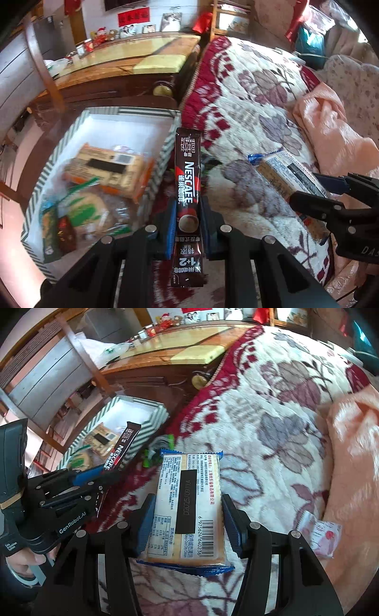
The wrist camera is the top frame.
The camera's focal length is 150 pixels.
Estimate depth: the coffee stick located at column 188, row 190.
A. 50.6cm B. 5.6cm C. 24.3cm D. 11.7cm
D. 11.7cm
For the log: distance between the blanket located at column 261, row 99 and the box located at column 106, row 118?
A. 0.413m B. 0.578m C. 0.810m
A. 0.413m
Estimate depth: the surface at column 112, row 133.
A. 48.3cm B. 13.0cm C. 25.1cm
C. 25.1cm
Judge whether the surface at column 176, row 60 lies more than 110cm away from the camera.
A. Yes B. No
B. No
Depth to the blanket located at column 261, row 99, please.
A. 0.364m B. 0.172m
A. 0.364m
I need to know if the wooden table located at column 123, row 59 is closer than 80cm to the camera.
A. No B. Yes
B. Yes
